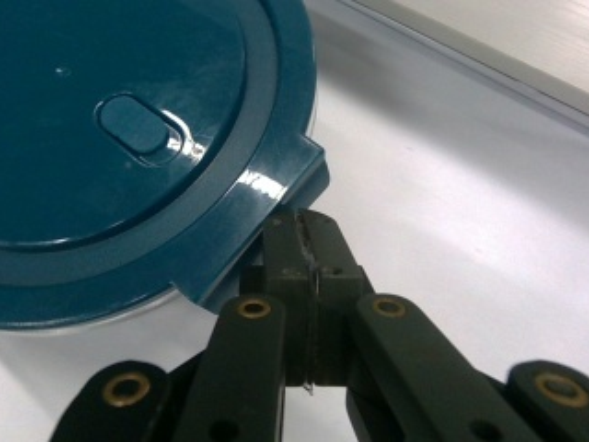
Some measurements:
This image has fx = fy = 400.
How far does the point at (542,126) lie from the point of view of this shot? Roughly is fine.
0.18 metres, roughly.
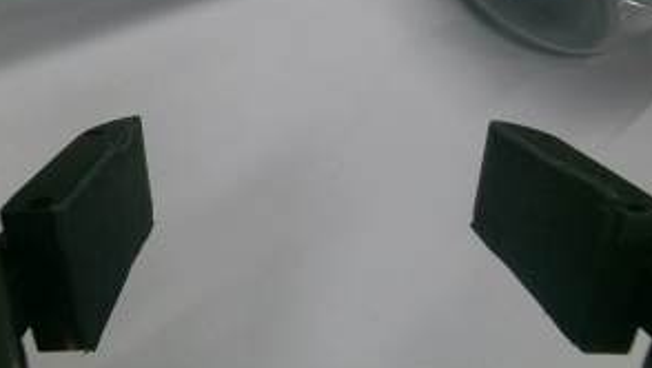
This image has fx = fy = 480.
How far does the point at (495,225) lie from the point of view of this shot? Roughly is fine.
0.11 metres, roughly.
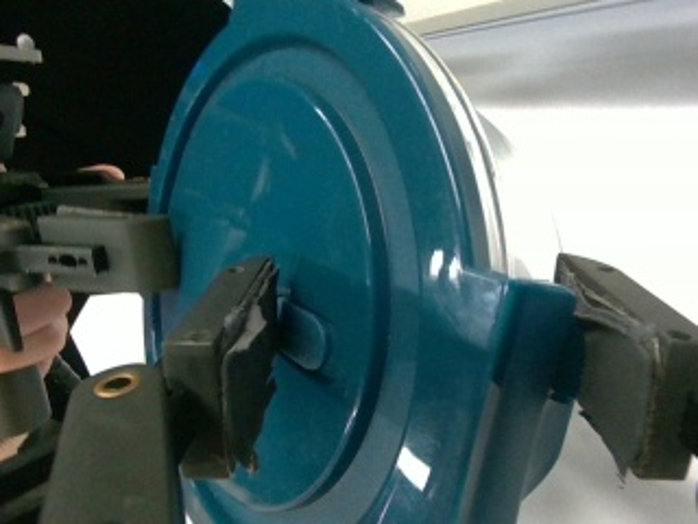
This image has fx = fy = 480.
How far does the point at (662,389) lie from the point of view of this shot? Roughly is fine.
0.06 metres, roughly.
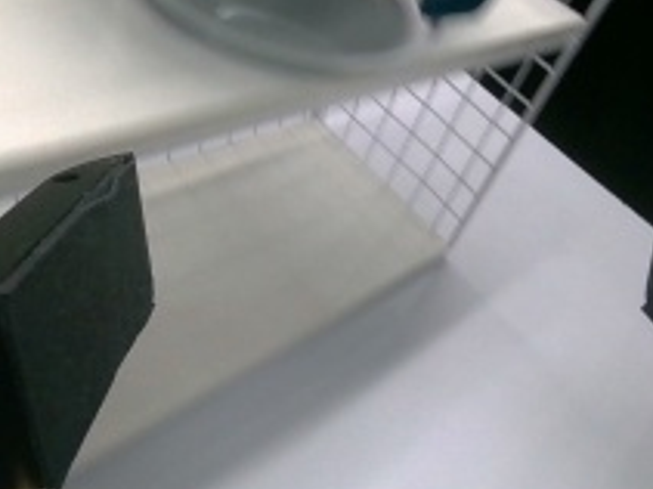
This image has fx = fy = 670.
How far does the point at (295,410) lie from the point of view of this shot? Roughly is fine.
0.37 metres, roughly.
